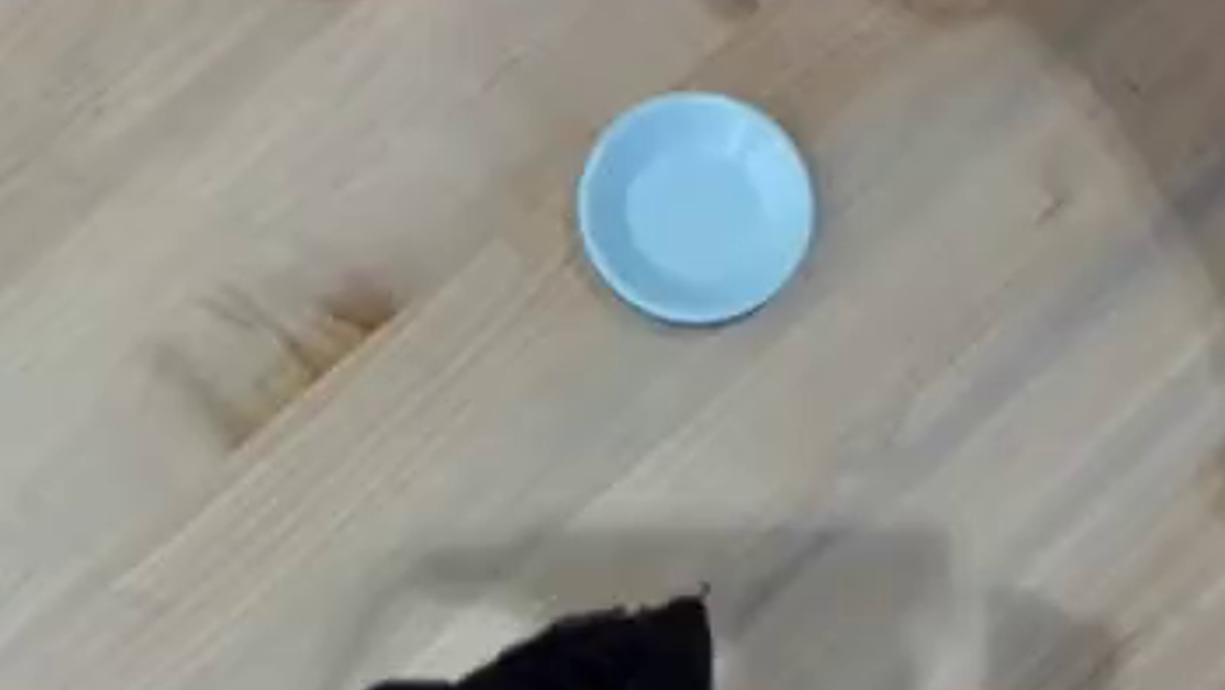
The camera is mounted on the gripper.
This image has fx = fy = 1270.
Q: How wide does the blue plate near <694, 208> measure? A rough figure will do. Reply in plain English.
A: The width across the blue plate near <694, 208> works out to 8 centimetres.
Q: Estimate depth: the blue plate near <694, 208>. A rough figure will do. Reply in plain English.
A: The estimated depth of the blue plate near <694, 208> from the camera is 44 centimetres.
